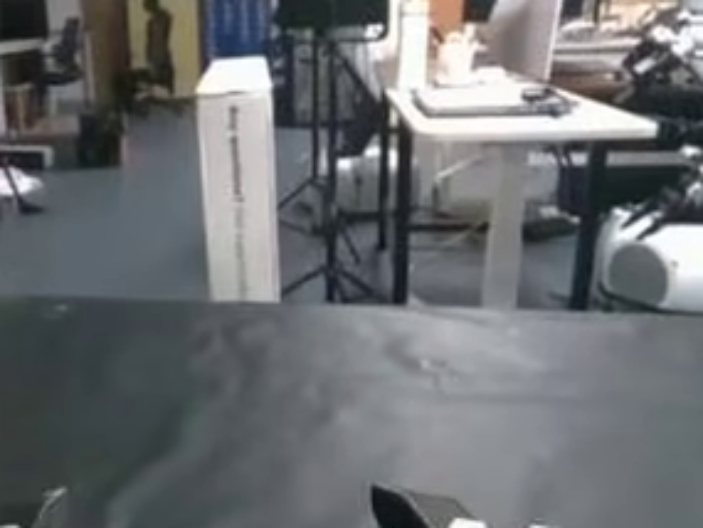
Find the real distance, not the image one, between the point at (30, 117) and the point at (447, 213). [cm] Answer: Approximately 355.7 centimetres.
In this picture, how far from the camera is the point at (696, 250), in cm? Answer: 274.5 centimetres, roughly.
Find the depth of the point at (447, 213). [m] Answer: Estimated at 3.808 metres.
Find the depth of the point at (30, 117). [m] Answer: 5.819 metres or so.
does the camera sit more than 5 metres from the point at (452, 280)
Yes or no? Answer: No.
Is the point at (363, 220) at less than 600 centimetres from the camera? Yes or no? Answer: Yes.
